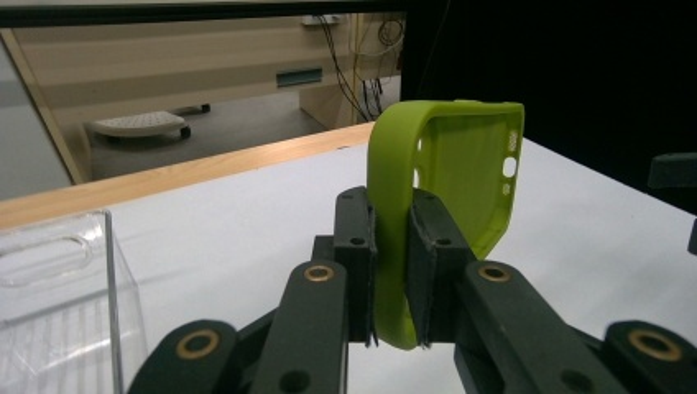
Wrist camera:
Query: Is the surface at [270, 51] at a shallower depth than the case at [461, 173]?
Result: no
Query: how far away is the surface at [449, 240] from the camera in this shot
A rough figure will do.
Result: roughly 8 cm
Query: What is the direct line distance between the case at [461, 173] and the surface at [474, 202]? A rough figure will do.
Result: roughly 3 cm
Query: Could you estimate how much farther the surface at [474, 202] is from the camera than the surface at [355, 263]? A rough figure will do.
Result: roughly 11 cm
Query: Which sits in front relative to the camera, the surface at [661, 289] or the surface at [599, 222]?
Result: the surface at [661, 289]
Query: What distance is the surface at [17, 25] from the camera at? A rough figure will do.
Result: roughly 77 cm
